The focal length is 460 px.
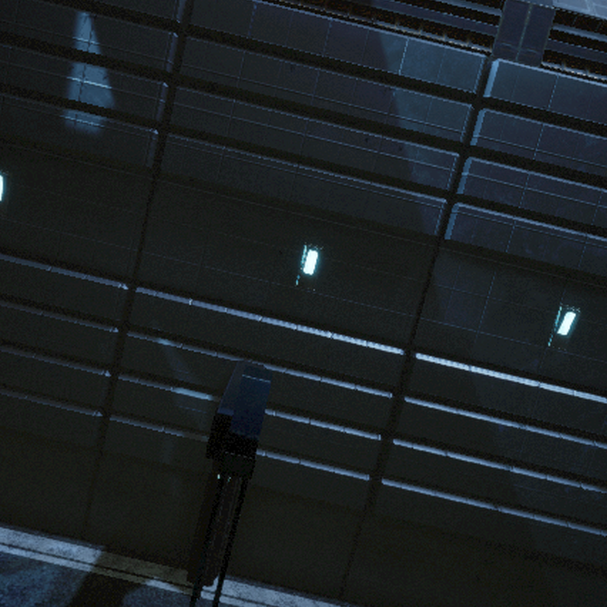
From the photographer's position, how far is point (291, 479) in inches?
382

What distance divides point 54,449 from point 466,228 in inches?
392

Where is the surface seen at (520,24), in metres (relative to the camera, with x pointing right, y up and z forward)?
(4.30, 5.56, 9.81)

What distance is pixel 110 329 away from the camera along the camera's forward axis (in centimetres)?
926

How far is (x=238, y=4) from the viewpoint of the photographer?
9.00 metres

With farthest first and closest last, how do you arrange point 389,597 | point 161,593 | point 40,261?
point 389,597 → point 40,261 → point 161,593

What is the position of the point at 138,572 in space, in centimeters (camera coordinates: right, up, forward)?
(-356, -578, 928)

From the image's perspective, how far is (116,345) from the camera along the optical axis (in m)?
9.33

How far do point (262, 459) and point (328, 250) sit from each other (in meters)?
4.67

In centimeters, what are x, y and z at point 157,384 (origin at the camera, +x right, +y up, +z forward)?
(-315, -173, 944)

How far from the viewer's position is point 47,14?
8766 millimetres

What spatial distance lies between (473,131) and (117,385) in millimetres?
8935

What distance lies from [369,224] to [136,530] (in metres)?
8.44

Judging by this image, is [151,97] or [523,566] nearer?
[151,97]

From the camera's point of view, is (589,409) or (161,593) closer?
(161,593)

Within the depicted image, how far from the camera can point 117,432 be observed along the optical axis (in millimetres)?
9379

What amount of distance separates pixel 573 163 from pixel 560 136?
0.59 metres

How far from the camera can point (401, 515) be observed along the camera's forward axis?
9.90 metres

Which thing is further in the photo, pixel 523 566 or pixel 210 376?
pixel 523 566

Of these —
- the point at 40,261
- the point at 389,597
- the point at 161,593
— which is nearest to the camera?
the point at 161,593

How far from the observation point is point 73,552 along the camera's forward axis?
9.30 meters

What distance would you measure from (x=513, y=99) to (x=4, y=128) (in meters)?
10.1

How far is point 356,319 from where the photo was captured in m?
9.77
